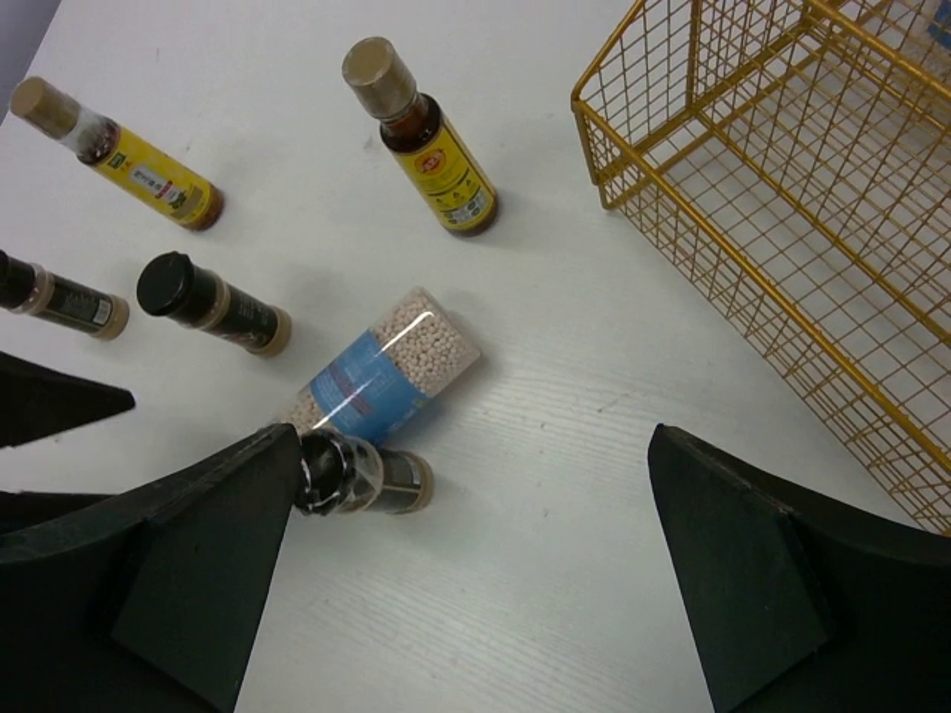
How far ahead of your fingertips is the slim brown-capped bottle at (418, 132), counting only the way the gripper faces? Answer in a sentence.
=> That'd be 20.8 cm.
Lateral shift needed to align the end effector with the slim brown-capped bottle at (418, 132)? Tell me briefly.
=> About 2.9 cm to the left.
